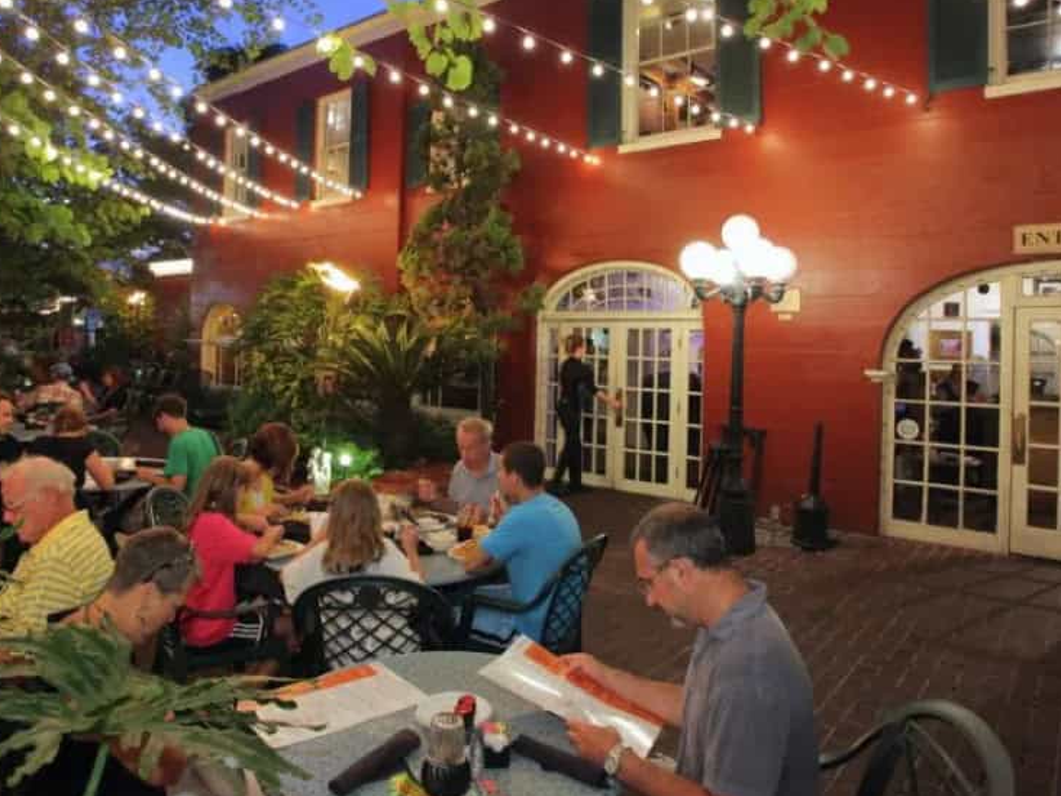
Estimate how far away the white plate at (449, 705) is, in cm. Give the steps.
Endpoints: (416, 706), (492, 707)
Real span ≈ 19.1 cm
Span in pixels = √((492 − 416)² + (707 − 706)²) = 76 px
Focal length ≈ 800 px
Distance = focal length × real span ÷ span in pixels = 800 × 19.1 ÷ 76 = 201.1 cm
